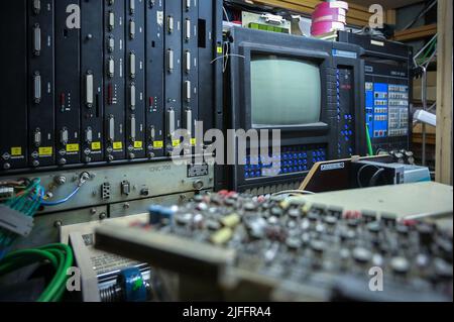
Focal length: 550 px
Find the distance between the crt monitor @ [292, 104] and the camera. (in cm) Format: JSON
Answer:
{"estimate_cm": 146.1}
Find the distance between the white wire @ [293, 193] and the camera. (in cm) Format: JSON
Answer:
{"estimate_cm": 124.0}
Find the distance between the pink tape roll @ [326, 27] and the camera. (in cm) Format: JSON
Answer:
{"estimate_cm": 167.6}
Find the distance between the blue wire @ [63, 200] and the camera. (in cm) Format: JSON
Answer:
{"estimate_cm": 118.6}
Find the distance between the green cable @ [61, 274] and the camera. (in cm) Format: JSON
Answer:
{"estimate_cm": 98.7}
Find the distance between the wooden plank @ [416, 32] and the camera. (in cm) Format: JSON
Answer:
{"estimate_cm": 204.5}
